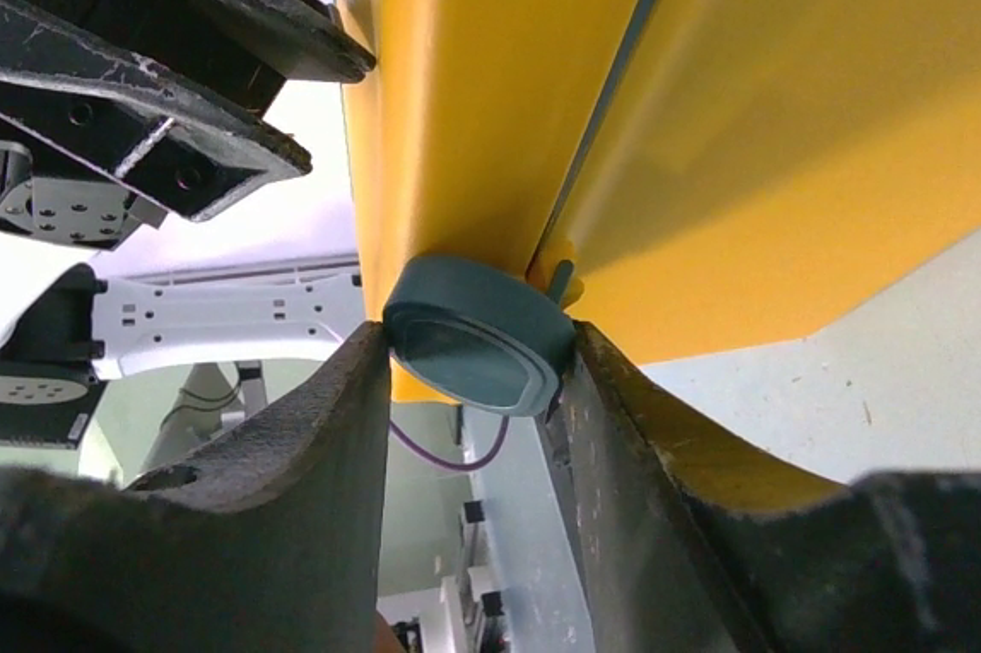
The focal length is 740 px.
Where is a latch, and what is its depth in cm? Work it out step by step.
Location: (486, 332)
Edges: (387, 330), (571, 341)
Span in pixels = sqrt((571 - 387)^2 + (341 - 330)^2) = 184 px
Real span: about 3.3 cm
Distance from the camera = focal length * real span / span in pixels = 740 * 3.3 / 184 = 13.3 cm
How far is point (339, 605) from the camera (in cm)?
8.2
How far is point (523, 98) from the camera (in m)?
0.10
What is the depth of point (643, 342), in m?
0.21
